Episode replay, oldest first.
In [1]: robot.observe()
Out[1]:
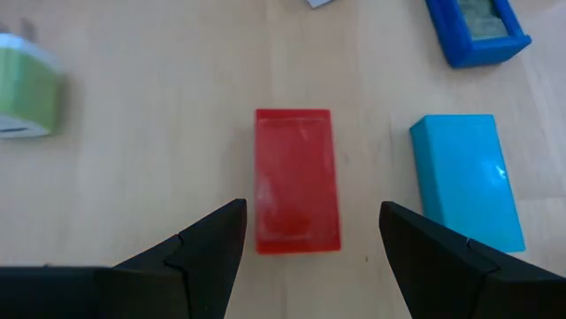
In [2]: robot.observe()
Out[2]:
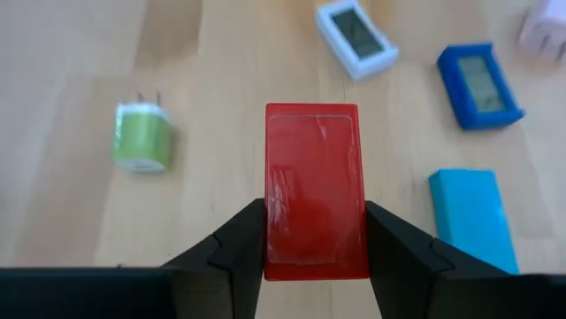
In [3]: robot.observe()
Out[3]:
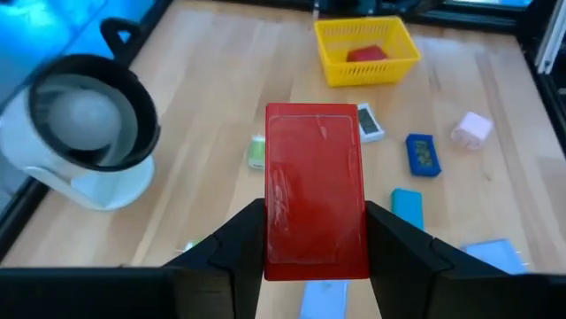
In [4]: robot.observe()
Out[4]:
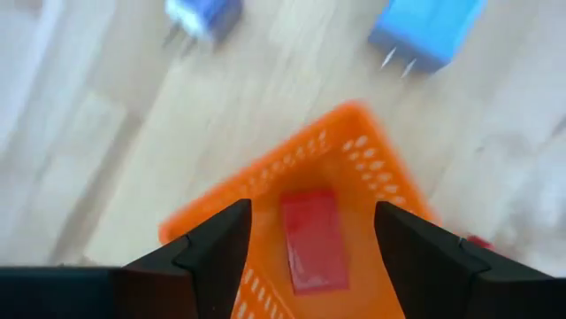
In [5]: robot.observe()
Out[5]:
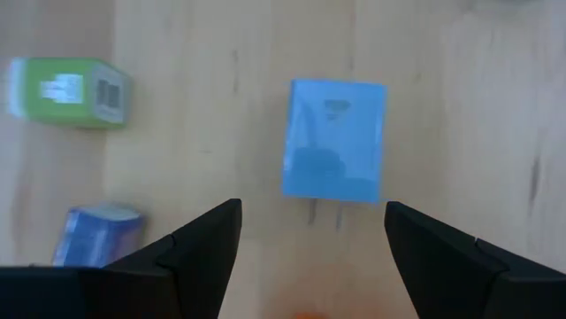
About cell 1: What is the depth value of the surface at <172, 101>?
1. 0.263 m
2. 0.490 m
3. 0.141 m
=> 3
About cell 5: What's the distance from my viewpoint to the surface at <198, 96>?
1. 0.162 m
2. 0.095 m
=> 1
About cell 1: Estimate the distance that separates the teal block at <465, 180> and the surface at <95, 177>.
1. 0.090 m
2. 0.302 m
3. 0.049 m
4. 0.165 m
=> 4
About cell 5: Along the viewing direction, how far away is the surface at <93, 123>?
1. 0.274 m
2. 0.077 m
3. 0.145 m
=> 3
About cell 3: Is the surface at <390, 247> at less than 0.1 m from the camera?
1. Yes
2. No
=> 1
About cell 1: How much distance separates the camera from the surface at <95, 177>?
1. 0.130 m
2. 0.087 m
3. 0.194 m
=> 1
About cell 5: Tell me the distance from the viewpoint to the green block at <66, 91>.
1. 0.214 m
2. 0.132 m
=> 2
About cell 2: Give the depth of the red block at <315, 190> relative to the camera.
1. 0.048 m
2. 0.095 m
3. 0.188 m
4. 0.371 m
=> 2
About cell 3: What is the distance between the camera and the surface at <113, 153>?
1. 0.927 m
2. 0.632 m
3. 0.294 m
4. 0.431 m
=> 3
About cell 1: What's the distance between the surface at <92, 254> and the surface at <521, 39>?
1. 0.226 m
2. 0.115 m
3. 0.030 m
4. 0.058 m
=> 1
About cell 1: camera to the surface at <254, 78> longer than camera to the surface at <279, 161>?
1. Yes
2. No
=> 1
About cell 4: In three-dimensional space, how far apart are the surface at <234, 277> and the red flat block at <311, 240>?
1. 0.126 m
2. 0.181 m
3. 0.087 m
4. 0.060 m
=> 3
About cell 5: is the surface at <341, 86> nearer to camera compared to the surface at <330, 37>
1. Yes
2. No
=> 1
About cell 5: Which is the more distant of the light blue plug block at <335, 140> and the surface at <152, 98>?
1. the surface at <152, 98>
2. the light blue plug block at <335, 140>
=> 1
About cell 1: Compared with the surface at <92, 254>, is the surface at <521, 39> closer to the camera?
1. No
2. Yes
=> 1
